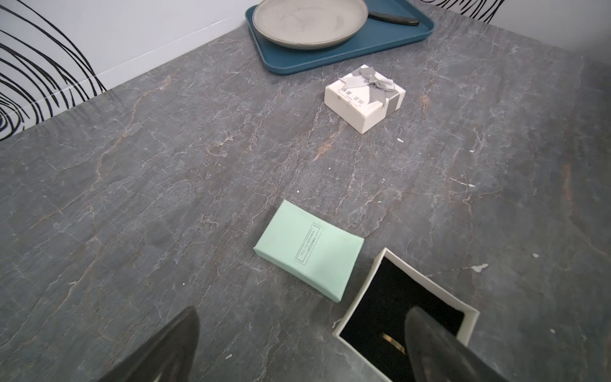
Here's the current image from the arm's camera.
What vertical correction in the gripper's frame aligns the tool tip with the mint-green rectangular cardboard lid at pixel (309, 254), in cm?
The gripper's vertical error to the mint-green rectangular cardboard lid at pixel (309, 254), expressed in its own frame, is 3.5 centimetres down.
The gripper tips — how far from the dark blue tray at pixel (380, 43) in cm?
About 40.0 centimetres from the dark blue tray at pixel (380, 43).
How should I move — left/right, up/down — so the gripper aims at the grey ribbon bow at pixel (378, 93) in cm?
Needs 9.6 centimetres right and 7.0 centimetres up to point at the grey ribbon bow at pixel (378, 93).
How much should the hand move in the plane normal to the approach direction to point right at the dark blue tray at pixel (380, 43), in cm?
The alignment correction needed for the dark blue tray at pixel (380, 43) in the end effector's frame is 12.7 centimetres right and 13.3 centimetres up.
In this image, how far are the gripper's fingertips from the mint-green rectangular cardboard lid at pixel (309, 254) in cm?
8.2 centimetres, roughly.
